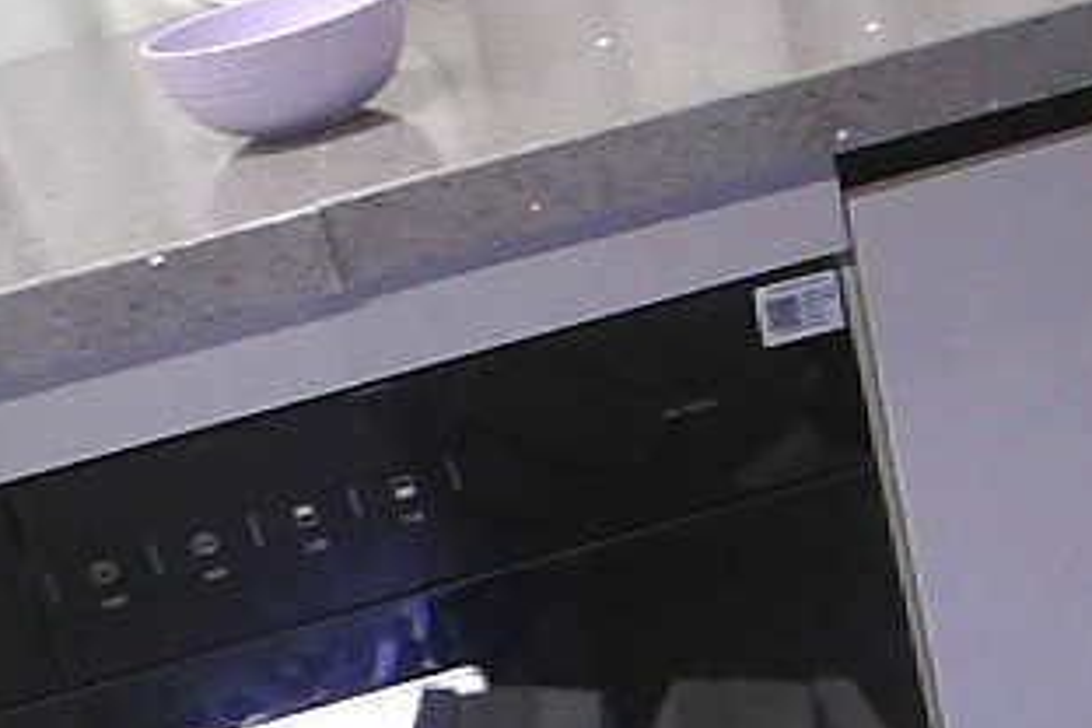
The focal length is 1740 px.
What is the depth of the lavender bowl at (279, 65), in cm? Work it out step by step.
True size ~ 11.6 cm
Opposite edges: (172, 94), (405, 32)
Apparent size = sqrt((405 - 172)**2 + (94 - 32)**2) = 241 px
Distance from the camera = focal length * true size / apparent size = 1740 * 11.6 / 241 = 83.8 cm
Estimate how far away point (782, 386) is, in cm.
82.0
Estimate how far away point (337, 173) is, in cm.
78.6
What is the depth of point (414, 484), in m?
0.81
